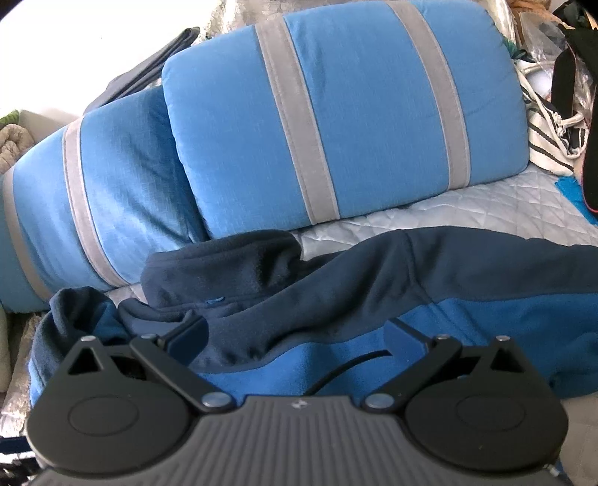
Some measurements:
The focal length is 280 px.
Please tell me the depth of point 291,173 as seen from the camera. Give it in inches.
14.0in

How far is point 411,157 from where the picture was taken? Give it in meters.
0.341m

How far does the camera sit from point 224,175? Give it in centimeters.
35.9cm

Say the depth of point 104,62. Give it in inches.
18.6in

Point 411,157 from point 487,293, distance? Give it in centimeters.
21.0cm

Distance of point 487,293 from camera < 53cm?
yes

